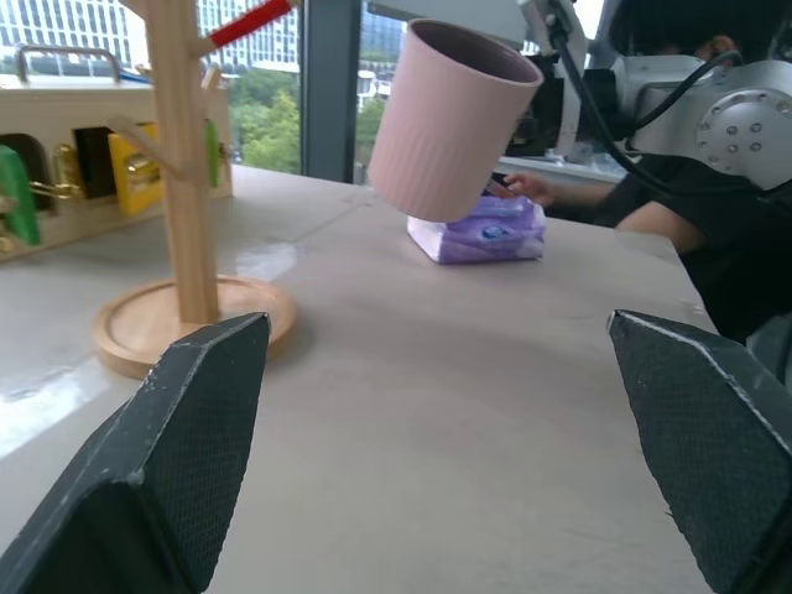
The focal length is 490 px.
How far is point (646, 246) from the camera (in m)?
0.595
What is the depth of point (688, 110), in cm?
32.5
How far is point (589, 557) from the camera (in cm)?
20.4
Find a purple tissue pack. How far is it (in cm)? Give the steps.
Location: (504, 229)
Edges: (409, 233), (546, 225)
Size in the image = √((546 - 409)² + (233 - 225)²) = 137 px
Real size ≈ 14.3 cm
Depth = focal length · real size / size in the image = 490 · 14.3 / 137 = 51.1 cm
